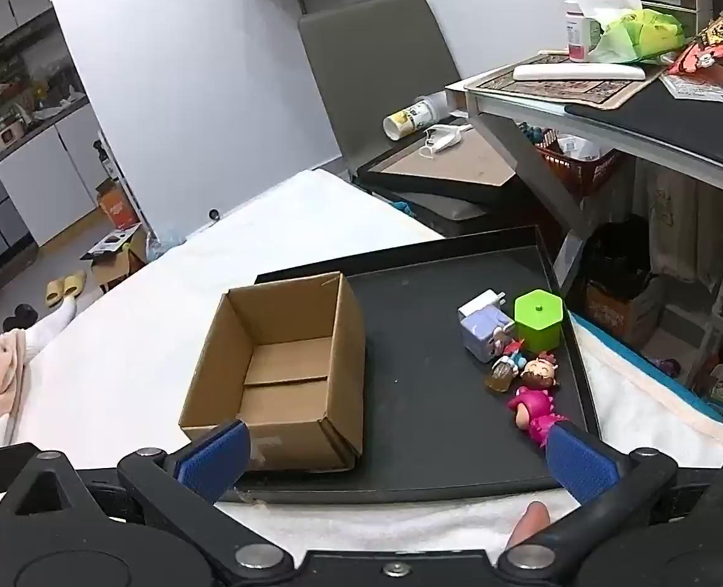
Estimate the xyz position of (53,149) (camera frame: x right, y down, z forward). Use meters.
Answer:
(-1.834, -0.862, 2.192)

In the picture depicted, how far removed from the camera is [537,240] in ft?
1.845

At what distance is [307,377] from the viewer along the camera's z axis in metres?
0.509

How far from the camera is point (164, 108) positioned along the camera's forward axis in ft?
4.934

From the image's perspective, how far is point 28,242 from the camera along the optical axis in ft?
8.711

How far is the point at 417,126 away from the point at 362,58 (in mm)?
211

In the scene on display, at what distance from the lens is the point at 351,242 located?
0.712 meters

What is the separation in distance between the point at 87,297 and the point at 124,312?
1.255 metres

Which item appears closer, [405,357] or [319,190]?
[405,357]

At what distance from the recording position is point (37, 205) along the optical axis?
2.277 meters

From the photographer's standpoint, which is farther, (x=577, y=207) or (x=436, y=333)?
(x=577, y=207)

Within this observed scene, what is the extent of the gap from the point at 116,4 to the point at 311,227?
128.0 centimetres

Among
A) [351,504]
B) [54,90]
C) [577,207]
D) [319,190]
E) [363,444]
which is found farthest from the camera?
[54,90]

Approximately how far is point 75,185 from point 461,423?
279.0 centimetres

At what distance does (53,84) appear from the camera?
7.355ft

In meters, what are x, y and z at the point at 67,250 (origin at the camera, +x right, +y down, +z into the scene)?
(-1.764, -0.270, 2.355)

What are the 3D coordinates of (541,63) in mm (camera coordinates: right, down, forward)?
(235, -313, 533)

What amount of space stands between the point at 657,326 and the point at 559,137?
523 millimetres

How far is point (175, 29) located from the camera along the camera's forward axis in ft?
4.526

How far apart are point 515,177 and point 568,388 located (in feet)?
1.276

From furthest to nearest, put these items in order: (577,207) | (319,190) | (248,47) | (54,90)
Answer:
1. (54,90)
2. (248,47)
3. (319,190)
4. (577,207)

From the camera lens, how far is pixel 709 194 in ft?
1.769

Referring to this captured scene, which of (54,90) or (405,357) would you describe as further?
(54,90)
